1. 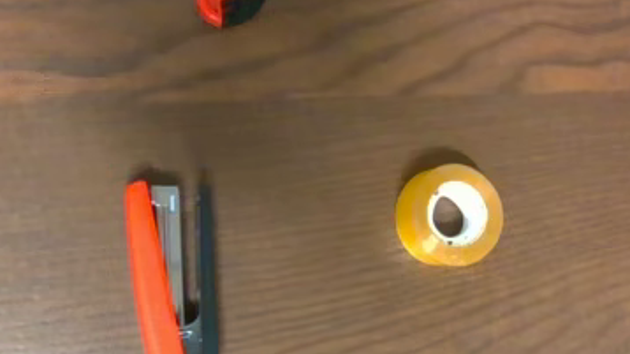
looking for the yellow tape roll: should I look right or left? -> right
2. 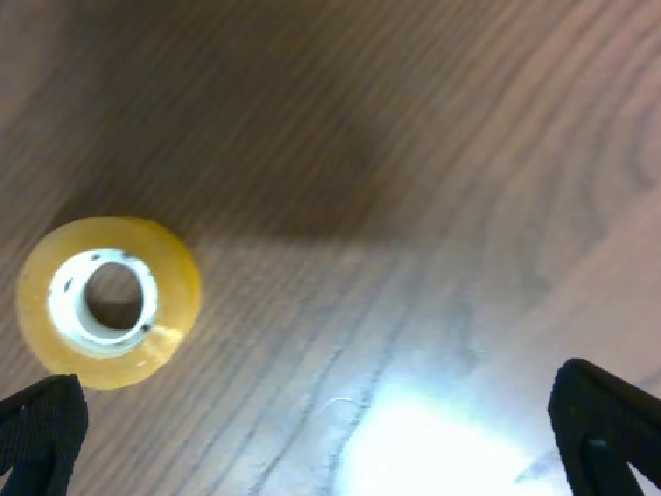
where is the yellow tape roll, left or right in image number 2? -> left
